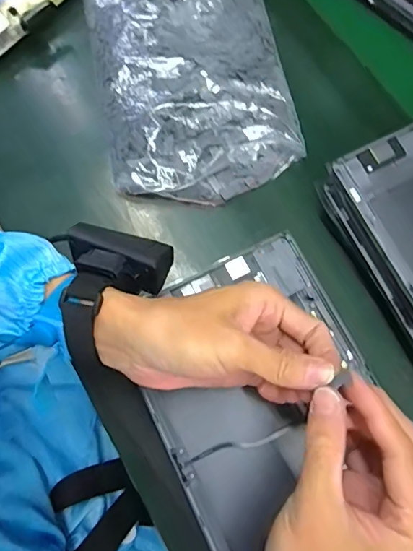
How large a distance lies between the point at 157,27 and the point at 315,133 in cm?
19.2

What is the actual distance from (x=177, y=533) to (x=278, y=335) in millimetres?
176

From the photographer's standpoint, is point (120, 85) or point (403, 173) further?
point (120, 85)

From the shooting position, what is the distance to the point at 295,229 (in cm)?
42.7

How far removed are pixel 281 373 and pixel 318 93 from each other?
339 mm

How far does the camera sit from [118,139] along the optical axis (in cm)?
42.7

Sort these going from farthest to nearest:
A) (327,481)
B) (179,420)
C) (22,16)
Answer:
(22,16) → (179,420) → (327,481)

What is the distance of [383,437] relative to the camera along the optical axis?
0.24m

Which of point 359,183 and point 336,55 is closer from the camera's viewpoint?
point 359,183

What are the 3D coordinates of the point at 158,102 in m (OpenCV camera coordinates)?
(-0.045, -0.163, 0.427)

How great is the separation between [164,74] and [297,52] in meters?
0.15

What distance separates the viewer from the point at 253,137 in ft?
1.42

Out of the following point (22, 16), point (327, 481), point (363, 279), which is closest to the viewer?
point (327, 481)

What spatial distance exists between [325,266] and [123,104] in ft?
0.81

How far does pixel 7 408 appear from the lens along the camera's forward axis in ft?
1.80

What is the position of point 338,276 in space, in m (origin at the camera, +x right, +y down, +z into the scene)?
(0.122, 0.001, 0.419)

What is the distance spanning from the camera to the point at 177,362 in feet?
0.86

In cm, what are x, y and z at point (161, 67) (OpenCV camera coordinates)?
(-4.4, -20.2, 44.0)

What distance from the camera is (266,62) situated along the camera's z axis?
44.5 centimetres

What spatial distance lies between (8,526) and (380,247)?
0.33 meters

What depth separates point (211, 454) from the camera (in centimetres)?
34.9

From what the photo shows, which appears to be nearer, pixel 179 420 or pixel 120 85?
pixel 179 420

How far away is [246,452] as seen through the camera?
349 mm
